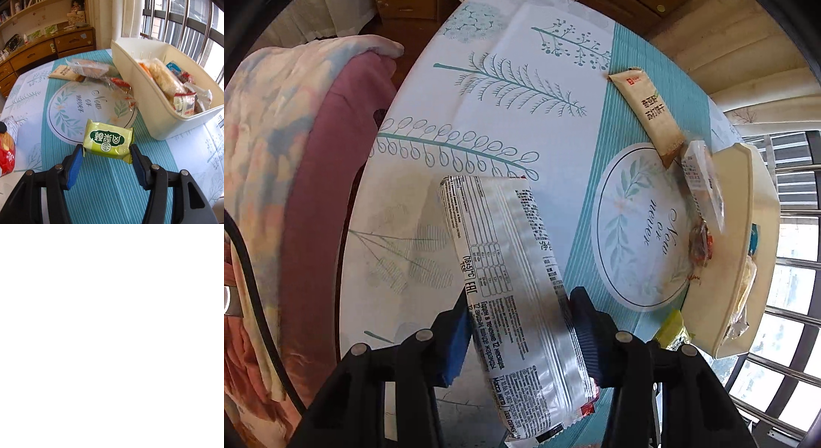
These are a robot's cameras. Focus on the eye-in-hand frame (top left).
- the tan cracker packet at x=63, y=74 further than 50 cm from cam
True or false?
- False
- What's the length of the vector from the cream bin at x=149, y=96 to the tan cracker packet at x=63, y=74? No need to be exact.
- Roughly 25 cm
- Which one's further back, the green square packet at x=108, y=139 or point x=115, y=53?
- Point x=115, y=53
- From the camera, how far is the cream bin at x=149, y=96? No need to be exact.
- Roughly 15 cm
